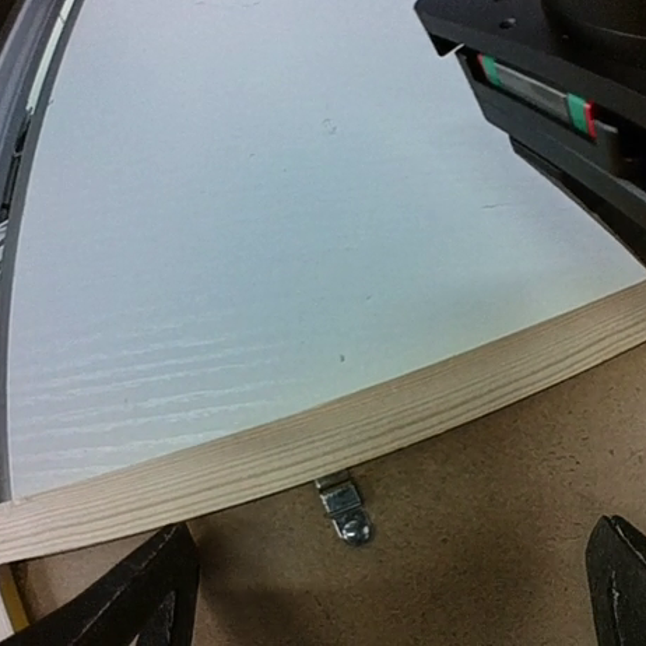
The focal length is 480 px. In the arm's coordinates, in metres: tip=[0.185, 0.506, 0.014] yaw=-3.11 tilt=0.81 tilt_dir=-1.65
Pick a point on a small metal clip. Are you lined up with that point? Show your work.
Small metal clip: pixel (344, 509)
Spot straight below the gripper: (383, 545)
Gap right in the image ≈ -0.009 m
Gap up in the image ≈ 0.009 m
Image right, in the arm's axes = (cos(yaw), sin(yaw)) = (cos(-3.11), sin(-3.11)) = (-1.000, -0.032)
Image up, in the arm's axes = (-sin(yaw), cos(yaw)) = (0.032, -1.000)
Move = gap right * image right + gap up * image up = -0.009 * (-1.000, -0.032) + 0.009 * (0.032, -1.000) = (0.009, -0.009) m
Target = tip + move = (0.185, 0.506) + (0.009, -0.009) = (0.194, 0.497) m
Length of the move = sqrt(0.009^2 + (-0.009)^2) = 0.013 m
Lined up (within 0.02 m)? 0.013 < 0.02, so yes
